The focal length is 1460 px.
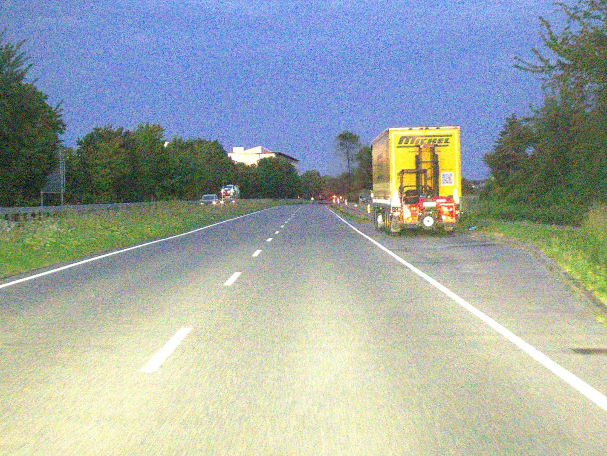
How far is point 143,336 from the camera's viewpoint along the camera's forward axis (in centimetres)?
1588

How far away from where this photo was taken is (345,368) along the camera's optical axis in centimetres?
1293

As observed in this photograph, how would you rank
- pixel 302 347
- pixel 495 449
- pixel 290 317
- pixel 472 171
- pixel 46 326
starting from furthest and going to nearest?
1. pixel 472 171
2. pixel 290 317
3. pixel 46 326
4. pixel 302 347
5. pixel 495 449

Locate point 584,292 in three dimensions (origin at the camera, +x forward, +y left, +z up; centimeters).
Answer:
(2201, -424, -97)

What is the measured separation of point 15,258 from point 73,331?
11.6m

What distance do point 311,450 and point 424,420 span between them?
4.72ft

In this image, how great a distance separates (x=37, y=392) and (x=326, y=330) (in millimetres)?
5775

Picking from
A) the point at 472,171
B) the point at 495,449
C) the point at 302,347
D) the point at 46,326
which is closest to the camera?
the point at 495,449

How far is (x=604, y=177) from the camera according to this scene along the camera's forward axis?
71441 mm

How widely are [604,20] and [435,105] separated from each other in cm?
841

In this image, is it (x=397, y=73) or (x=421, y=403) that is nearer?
(x=421, y=403)

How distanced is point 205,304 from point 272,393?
8827 mm

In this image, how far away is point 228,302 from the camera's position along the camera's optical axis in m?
20.9

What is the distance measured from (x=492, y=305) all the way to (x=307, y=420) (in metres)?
10.5

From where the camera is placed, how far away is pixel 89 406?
10.6m

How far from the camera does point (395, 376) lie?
12.4 metres

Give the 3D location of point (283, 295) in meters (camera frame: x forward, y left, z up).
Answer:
(22.13, 0.30, -1.02)

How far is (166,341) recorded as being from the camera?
15.3 metres

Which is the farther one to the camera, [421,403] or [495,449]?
[421,403]

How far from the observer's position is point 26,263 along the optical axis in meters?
27.9

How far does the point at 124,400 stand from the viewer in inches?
431

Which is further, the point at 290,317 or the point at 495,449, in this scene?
the point at 290,317

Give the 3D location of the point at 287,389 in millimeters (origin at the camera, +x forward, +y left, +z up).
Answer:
(11569, 128, -1268)
